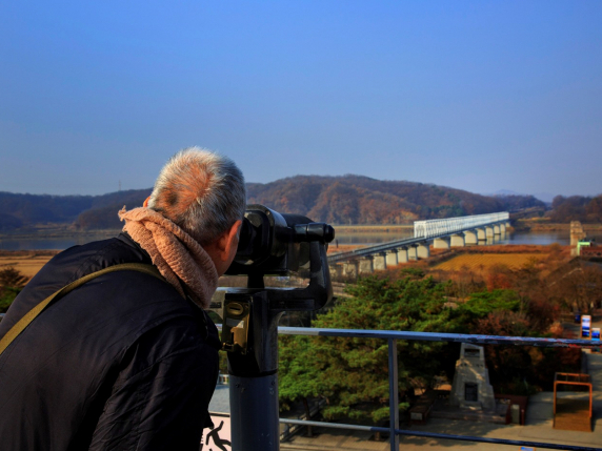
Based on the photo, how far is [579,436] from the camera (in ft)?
54.7

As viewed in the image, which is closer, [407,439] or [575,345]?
[575,345]

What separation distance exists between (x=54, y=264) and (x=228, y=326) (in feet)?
2.37

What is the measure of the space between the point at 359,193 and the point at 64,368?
72.6m

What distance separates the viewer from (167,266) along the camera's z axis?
1.02 m

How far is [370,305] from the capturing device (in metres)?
22.1

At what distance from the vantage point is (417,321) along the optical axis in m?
23.2

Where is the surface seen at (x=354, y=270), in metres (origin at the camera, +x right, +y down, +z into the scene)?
(4.08, 3.48, 39.37)

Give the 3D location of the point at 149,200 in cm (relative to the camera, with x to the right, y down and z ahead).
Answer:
(-33, -6, 113)

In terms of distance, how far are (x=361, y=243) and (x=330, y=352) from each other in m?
34.8

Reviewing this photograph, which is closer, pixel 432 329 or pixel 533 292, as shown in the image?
pixel 432 329

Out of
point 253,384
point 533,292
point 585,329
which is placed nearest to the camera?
point 253,384

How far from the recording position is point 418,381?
21.2 metres

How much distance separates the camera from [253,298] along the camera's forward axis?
5.42 ft

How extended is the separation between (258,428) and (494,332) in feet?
84.9

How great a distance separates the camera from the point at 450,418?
2005cm

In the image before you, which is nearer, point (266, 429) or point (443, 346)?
point (266, 429)

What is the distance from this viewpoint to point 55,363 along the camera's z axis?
2.75 feet

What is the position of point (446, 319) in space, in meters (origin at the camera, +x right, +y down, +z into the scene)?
(7.23, 4.65, 25.44)

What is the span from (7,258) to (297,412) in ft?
108

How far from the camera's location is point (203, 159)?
1129mm

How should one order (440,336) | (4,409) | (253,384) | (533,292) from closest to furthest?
(4,409)
(253,384)
(440,336)
(533,292)

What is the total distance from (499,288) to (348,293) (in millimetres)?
19354
